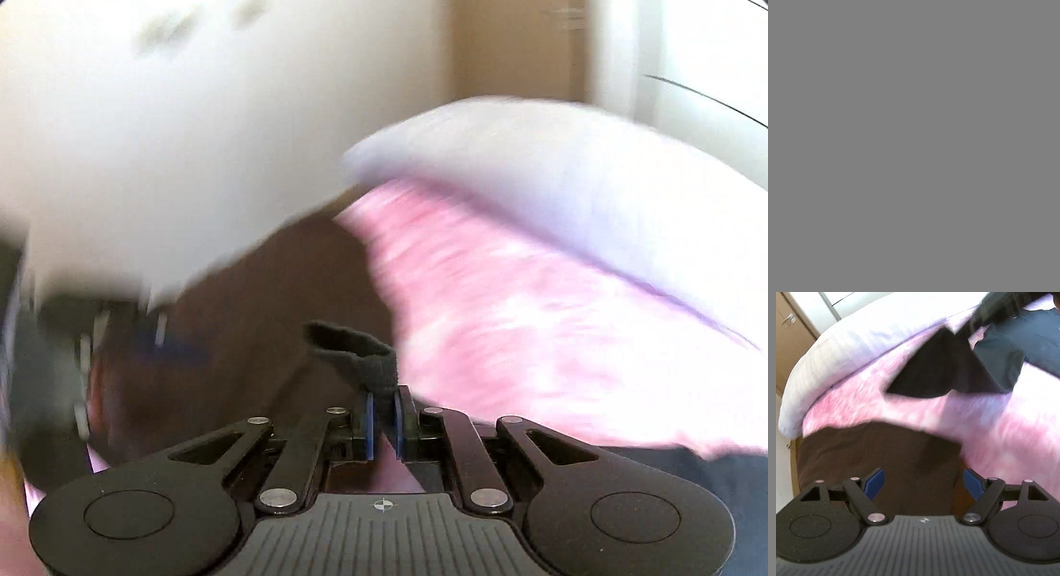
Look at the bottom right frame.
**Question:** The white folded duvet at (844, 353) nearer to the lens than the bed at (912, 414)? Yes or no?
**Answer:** No.

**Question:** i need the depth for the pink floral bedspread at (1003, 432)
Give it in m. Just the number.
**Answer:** 0.269

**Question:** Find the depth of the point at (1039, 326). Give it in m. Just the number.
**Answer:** 0.379

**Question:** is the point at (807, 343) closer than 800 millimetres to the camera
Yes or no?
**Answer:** No.

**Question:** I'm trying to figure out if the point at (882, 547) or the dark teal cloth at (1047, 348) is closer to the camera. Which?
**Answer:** point at (882, 547)

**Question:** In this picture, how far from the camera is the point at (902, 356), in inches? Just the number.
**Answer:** 20.0

